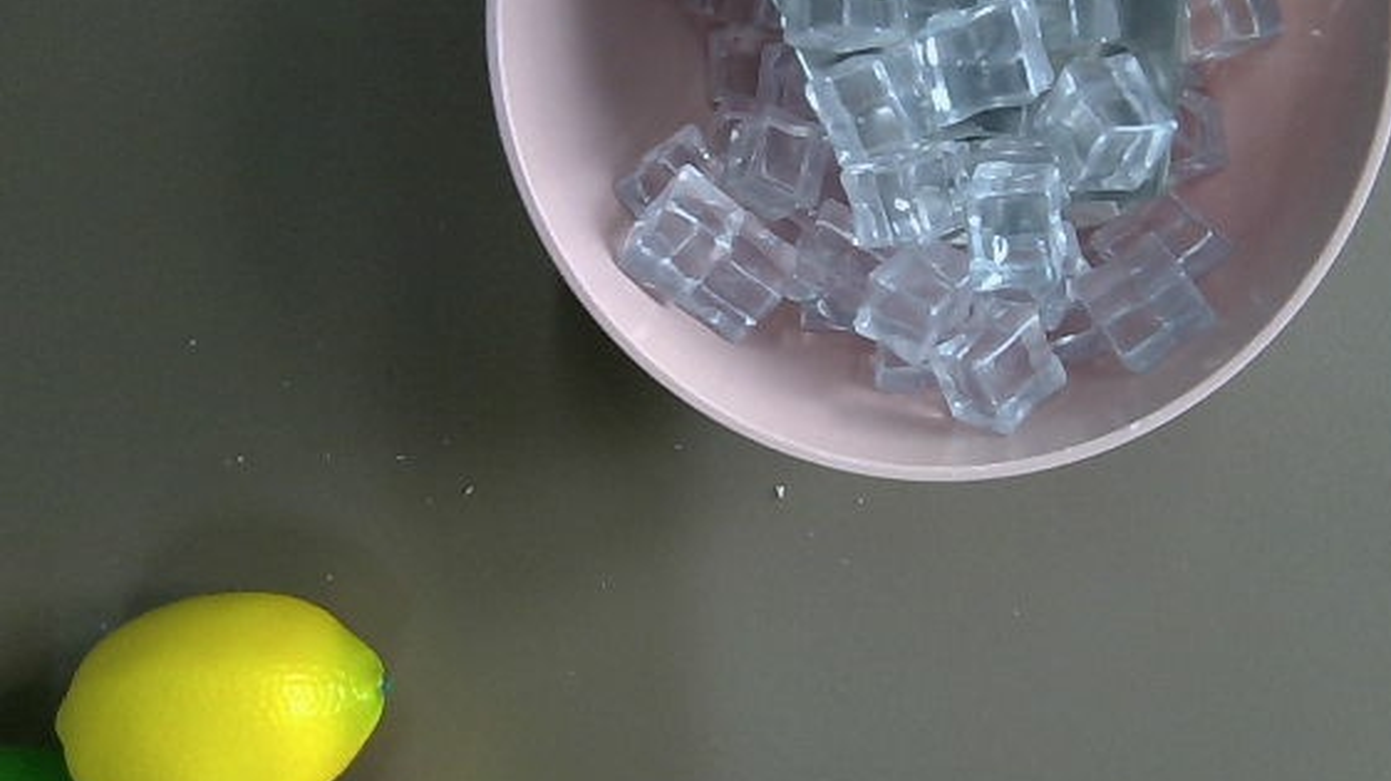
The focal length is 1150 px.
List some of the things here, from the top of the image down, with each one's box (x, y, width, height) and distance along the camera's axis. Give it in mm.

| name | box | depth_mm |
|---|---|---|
| clear ice cube | [808, 47, 119, 117] | 267 |
| clear ice cube | [1031, 52, 147, 144] | 259 |
| clear ice cube | [722, 109, 109, 112] | 295 |
| clear ice cube | [615, 124, 107, 92] | 308 |
| clear ice cube | [841, 141, 124, 107] | 270 |
| clear ice cube | [965, 161, 111, 137] | 268 |
| clear ice cube | [1074, 233, 143, 139] | 279 |
| clear ice cube | [855, 243, 119, 121] | 279 |
| clear ice cube | [930, 298, 136, 136] | 278 |

